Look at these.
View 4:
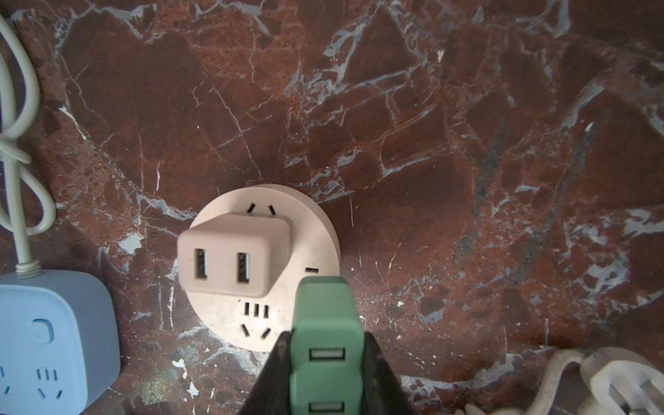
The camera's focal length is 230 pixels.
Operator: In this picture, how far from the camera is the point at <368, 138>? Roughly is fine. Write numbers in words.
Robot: Sixteen centimetres.
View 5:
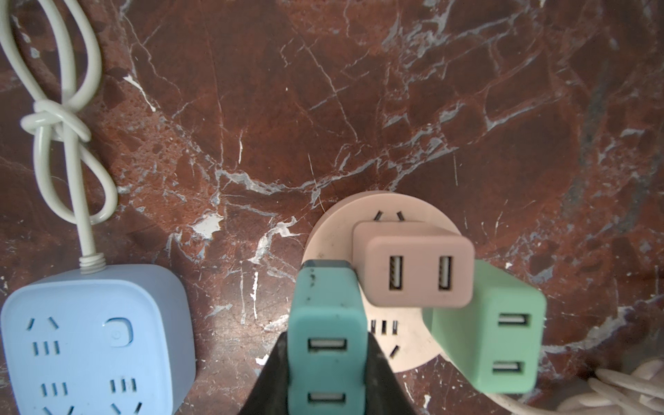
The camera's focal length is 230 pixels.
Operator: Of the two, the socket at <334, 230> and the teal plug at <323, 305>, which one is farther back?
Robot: The socket.
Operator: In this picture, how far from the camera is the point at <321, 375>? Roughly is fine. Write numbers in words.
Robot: Eight centimetres.
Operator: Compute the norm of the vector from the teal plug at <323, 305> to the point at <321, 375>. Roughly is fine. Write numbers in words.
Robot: Two centimetres.
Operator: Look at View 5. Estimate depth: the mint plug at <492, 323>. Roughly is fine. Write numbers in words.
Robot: Nine centimetres.
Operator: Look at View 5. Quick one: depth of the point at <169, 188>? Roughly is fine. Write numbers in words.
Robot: Sixteen centimetres.
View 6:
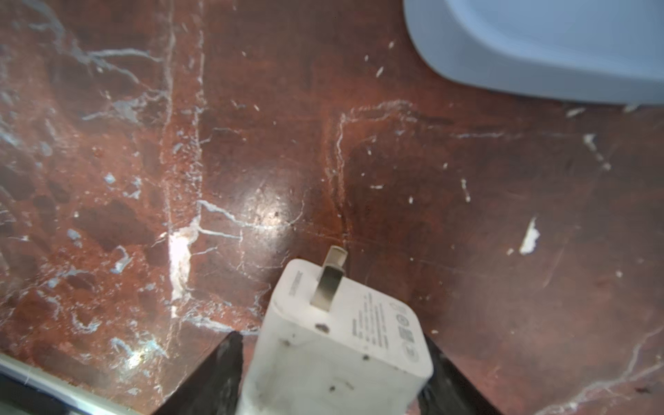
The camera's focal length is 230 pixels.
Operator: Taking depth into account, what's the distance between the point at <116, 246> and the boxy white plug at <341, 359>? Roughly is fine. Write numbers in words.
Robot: Eleven centimetres.
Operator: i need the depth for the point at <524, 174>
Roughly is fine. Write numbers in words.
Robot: Eight centimetres.
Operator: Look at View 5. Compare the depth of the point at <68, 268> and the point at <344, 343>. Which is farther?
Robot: The point at <68, 268>.
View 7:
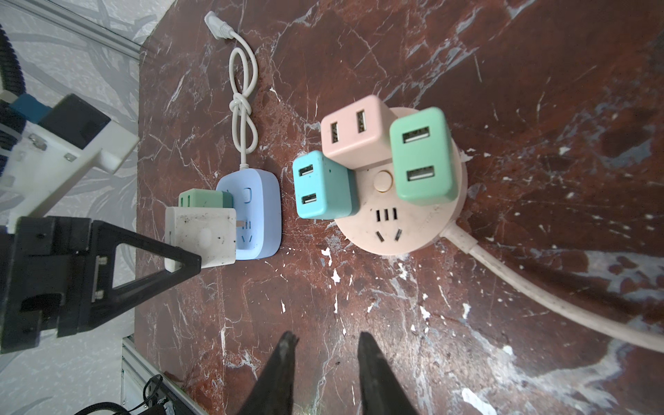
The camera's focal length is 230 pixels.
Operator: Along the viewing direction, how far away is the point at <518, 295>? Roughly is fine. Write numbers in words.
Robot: Fifteen centimetres.
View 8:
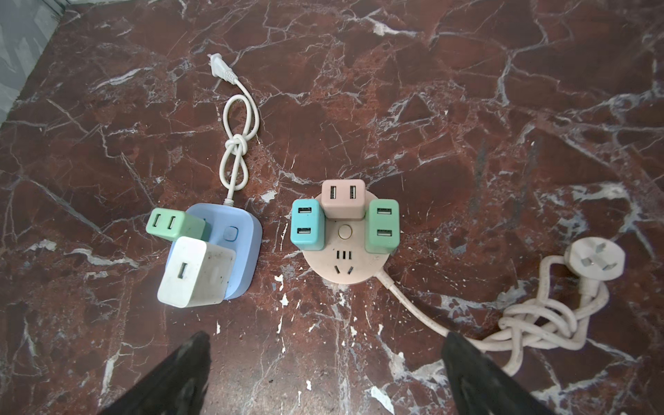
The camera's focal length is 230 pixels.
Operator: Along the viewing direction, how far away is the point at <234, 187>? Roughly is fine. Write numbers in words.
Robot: Thirty centimetres.
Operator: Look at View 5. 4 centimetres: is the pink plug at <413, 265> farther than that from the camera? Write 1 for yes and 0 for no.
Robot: 1
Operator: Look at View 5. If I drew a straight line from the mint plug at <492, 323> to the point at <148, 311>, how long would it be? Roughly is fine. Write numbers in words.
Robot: Seventeen centimetres.
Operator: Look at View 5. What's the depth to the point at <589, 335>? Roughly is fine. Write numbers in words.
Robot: Seventeen centimetres.
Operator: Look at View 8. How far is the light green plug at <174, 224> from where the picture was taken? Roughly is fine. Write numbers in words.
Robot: Twenty-three centimetres.
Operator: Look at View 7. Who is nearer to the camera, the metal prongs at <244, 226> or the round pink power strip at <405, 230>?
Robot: The round pink power strip.
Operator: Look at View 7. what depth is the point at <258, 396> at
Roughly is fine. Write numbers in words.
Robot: Six centimetres.
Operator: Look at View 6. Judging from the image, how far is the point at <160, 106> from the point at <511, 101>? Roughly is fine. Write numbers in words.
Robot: Twelve centimetres.
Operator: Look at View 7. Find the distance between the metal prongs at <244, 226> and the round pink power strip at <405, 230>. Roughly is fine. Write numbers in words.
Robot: Eighteen centimetres.
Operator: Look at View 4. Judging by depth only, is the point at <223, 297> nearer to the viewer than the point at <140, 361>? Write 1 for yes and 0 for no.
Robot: 1
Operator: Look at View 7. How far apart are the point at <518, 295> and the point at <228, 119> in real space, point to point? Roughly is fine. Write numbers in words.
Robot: Thirty-eight centimetres.
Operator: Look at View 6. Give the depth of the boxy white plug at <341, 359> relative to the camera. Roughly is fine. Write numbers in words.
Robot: Seven centimetres.
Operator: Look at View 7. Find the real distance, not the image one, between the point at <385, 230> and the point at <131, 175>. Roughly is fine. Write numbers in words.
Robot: Seventy-five centimetres.
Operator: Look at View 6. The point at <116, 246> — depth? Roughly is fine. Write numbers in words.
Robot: Eleven centimetres.
